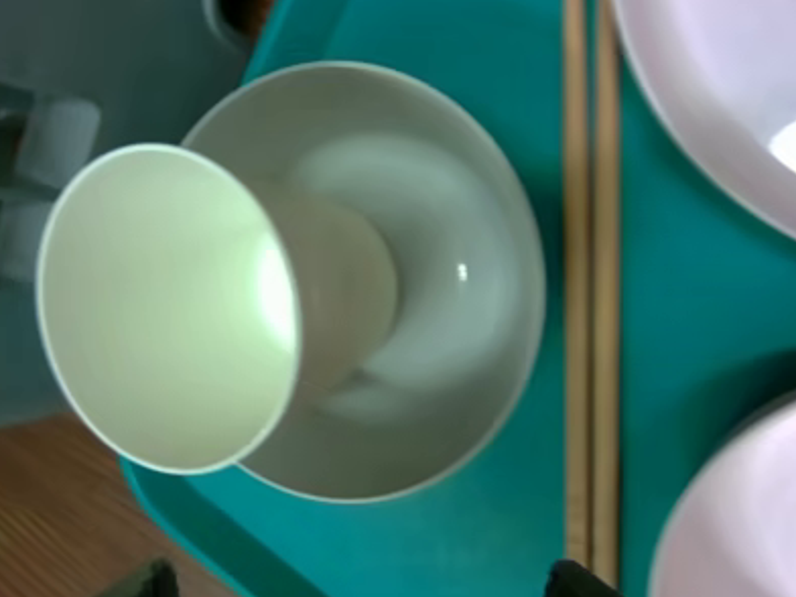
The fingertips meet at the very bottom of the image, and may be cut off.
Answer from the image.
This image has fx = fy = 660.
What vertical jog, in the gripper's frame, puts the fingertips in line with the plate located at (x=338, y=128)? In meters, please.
up 0.050

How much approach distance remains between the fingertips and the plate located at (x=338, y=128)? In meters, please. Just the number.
0.135

